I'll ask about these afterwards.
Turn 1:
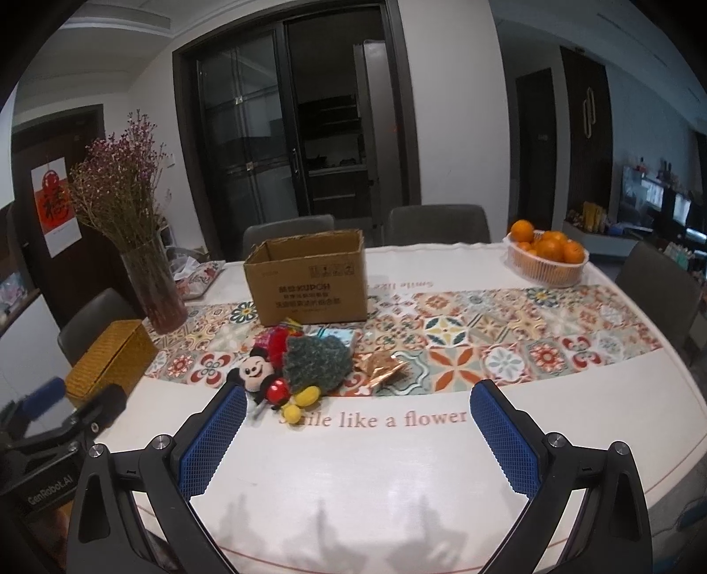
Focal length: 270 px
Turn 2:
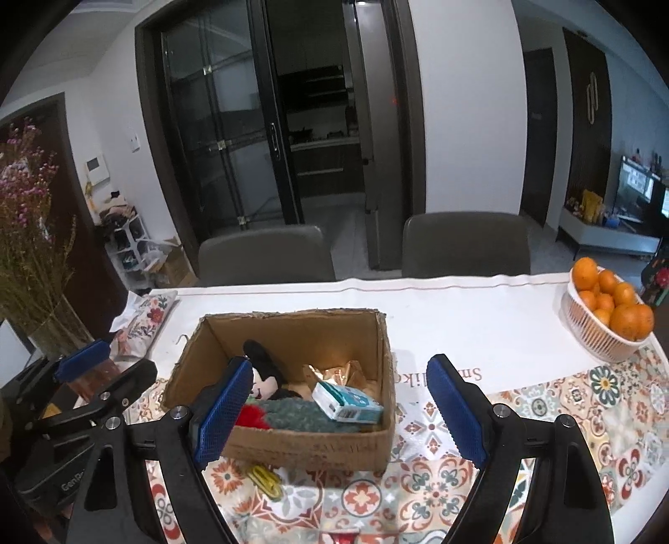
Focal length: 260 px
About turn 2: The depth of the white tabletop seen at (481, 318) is 44 cm.
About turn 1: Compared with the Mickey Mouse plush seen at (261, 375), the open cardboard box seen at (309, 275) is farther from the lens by 10 cm.
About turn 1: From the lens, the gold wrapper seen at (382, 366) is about 40 cm away.
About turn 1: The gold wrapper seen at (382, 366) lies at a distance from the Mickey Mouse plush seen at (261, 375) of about 19 cm.
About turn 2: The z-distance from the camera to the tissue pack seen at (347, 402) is 25 cm.
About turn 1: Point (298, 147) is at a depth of 148 cm.
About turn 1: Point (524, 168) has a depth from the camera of 272 cm.
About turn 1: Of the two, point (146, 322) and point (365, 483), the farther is point (146, 322).
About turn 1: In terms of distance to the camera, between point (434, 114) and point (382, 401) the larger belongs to point (434, 114).
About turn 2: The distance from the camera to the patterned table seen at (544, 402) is 27 cm.
